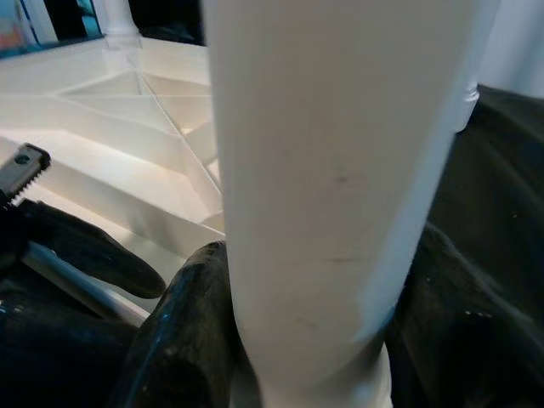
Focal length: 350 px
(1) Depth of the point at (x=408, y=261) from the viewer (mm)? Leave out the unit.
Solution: 60
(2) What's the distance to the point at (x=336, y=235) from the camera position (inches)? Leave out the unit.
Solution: 2.1
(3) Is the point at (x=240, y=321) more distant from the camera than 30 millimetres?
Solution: Yes
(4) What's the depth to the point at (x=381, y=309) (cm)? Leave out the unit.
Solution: 6.1
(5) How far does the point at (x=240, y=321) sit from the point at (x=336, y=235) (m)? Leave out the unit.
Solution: 0.026
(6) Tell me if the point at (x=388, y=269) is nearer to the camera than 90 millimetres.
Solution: Yes
